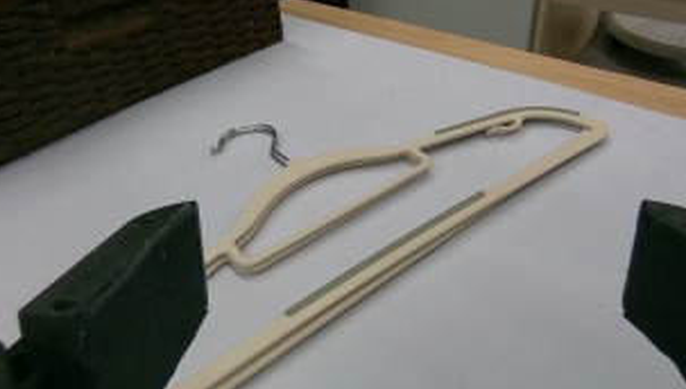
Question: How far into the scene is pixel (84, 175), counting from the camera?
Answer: Relative to the camera, pixel (84, 175) sits at a depth of 39.4 cm.

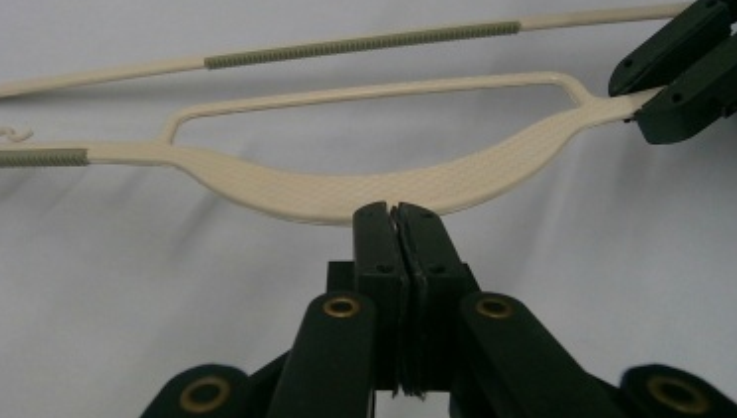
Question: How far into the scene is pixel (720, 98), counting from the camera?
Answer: Relative to the camera, pixel (720, 98) sits at a depth of 14.2 cm.

